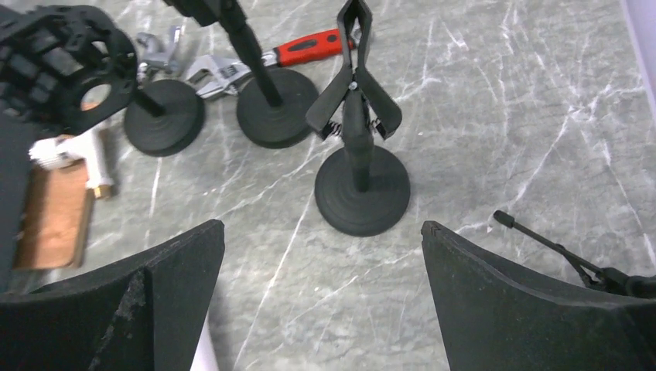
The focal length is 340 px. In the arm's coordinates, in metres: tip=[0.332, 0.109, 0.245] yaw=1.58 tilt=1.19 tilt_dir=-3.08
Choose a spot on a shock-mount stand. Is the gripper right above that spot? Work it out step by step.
Shock-mount stand: at (363, 179)
Going straight down, the gripper lands at: (357, 266)
Error right in the picture ≈ 0.012 m
Error up in the picture ≈ 0.079 m
Picture right, in the arm's axes = (cos(yaw), sin(yaw)) = (cos(1.58), sin(1.58)) = (-0.009, 1.000)
Picture up, in the arm's axes = (-sin(yaw), cos(yaw)) = (-1.000, -0.009)
Move = error right × picture right + error up × picture up = 0.012 × (-0.009, 1.000) + 0.079 × (-1.000, -0.009) = (-0.079, 0.011) m
Goal = tip + move = (0.332, 0.109) + (-0.079, 0.011) = (0.253, 0.120) m
Distance to move = √((-0.079)² + 0.011²) = 0.080 m
Lined up (within 0.02 m)? 0.080 ≥ 0.02, so no
